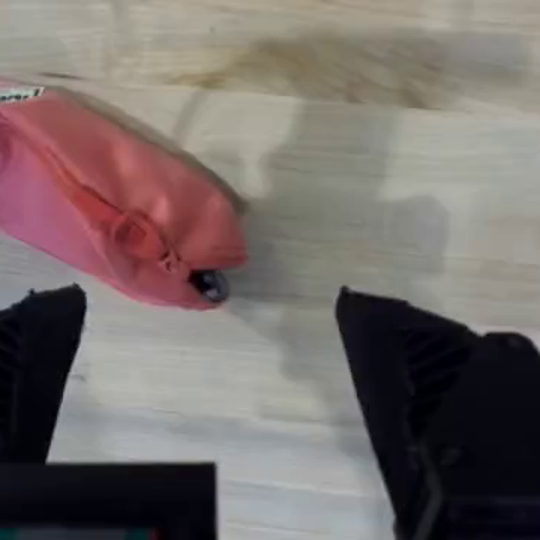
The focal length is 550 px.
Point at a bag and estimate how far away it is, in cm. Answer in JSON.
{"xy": [59, 177], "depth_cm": 28.5}
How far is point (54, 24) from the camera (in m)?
0.345
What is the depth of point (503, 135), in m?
0.344
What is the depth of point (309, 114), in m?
0.349
